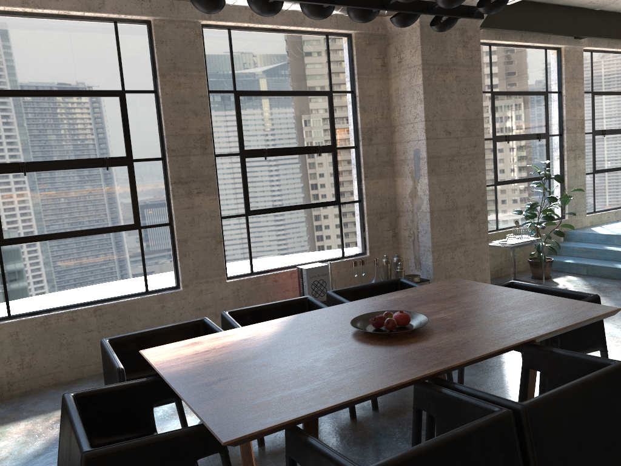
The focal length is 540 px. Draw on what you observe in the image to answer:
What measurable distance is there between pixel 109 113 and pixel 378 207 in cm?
310

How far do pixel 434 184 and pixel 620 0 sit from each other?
13.9 ft

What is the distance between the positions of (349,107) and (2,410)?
4457mm

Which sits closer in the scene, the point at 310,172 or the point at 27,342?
the point at 27,342

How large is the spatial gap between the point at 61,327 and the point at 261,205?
2.21 metres

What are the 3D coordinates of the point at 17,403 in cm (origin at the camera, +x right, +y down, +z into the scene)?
(-236, 137, 432)

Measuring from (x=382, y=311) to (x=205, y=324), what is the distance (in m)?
1.20

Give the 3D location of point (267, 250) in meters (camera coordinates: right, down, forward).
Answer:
(-0.46, 0.18, 5.72)

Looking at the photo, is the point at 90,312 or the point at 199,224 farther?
the point at 199,224

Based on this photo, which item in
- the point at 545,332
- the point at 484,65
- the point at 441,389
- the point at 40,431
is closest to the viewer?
the point at 441,389

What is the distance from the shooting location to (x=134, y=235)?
5.03 m

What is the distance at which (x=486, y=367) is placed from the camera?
429 centimetres

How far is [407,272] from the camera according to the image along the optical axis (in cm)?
645

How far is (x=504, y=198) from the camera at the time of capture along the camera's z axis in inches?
296

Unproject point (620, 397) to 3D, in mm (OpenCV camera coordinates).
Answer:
(1321, 698, 2290)

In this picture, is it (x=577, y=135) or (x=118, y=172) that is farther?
(x=577, y=135)

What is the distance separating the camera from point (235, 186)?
550 centimetres

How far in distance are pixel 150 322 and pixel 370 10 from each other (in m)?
3.48

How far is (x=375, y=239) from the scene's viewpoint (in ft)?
20.8

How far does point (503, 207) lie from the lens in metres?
7.51

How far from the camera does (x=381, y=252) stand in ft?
21.0

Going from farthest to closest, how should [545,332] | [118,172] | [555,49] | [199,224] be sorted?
[555,49] → [199,224] → [118,172] → [545,332]

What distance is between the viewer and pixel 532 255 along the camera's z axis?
7.37 meters
